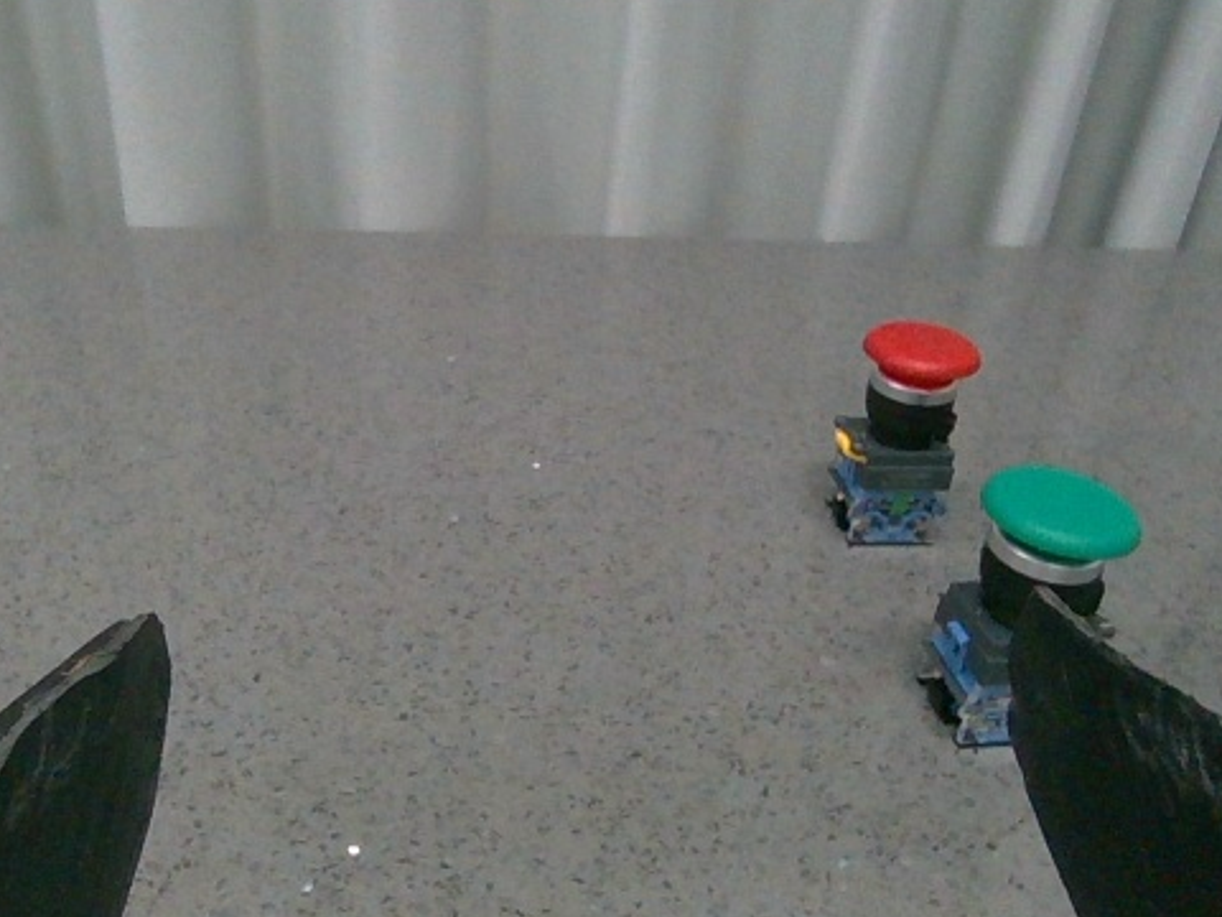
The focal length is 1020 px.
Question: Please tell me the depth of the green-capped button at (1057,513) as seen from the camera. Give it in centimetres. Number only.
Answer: 26.3

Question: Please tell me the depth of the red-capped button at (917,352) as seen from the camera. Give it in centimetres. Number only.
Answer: 33.9

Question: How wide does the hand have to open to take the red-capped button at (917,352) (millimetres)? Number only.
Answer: 36

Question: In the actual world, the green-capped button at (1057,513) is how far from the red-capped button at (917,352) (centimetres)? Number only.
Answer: 8.9

